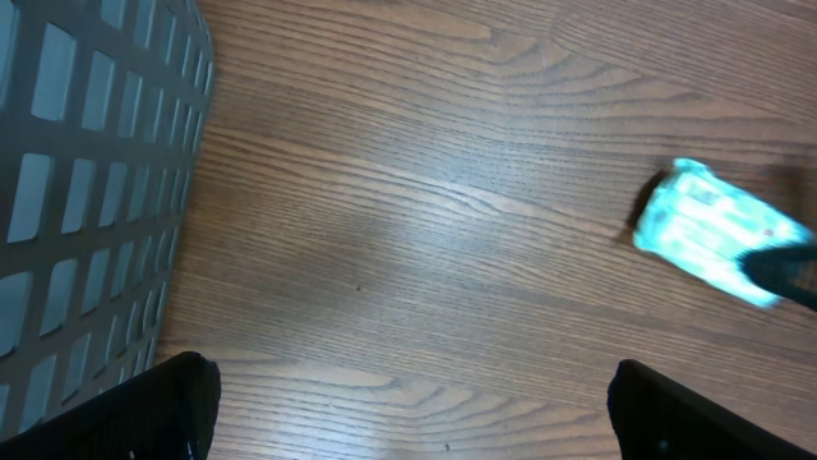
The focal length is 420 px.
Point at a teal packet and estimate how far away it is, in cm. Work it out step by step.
Pixel: (705, 222)
Edge pixels: (698, 276), (744, 192)
Apparent size = sqrt((744 - 698)**2 + (276 - 192)**2) = 96 px
True size ~ 7.5 cm
Depth = focal length * true size / apparent size = 420 * 7.5 / 96 = 32.8 cm
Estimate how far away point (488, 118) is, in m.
0.324
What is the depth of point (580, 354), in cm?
35.1
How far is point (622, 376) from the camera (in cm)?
9.2
